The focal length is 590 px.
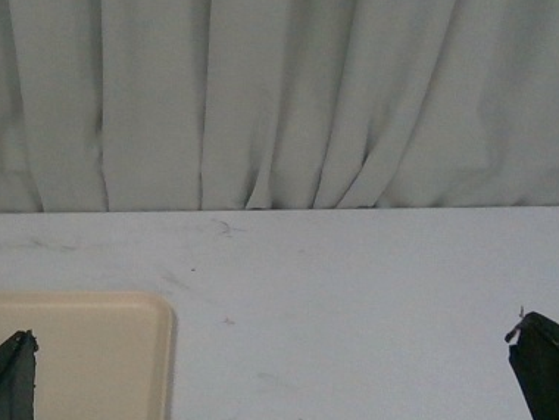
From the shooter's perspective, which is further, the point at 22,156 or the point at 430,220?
the point at 430,220

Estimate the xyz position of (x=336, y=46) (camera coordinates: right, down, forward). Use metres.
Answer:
(0.050, -0.147, 0.536)

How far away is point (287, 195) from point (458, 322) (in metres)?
0.218

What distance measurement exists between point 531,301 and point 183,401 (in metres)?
0.324

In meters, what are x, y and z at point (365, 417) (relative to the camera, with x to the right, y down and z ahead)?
(0.059, 0.145, 0.421)

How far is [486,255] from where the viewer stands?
60.3 cm

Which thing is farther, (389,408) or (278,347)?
(278,347)

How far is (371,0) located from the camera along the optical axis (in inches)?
19.60

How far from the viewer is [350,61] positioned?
20.94 inches

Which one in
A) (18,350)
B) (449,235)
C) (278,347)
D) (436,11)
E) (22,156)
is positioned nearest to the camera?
(18,350)

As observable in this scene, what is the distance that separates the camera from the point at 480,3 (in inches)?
20.57

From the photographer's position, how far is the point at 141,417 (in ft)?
1.303

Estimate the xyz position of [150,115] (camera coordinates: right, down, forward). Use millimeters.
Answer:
(-123, -90, 547)

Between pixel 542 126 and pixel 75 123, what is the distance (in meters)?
0.455

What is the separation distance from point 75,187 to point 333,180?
0.888ft

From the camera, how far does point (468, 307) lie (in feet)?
1.756

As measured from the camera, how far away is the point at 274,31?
1.638 feet

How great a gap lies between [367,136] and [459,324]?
197mm

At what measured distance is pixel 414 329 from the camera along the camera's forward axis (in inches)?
19.86

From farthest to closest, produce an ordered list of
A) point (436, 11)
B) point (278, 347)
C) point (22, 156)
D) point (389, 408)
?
point (22, 156) → point (436, 11) → point (278, 347) → point (389, 408)

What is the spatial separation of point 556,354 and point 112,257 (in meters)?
0.509

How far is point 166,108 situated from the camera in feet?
1.785

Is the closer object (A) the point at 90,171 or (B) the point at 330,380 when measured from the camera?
(B) the point at 330,380
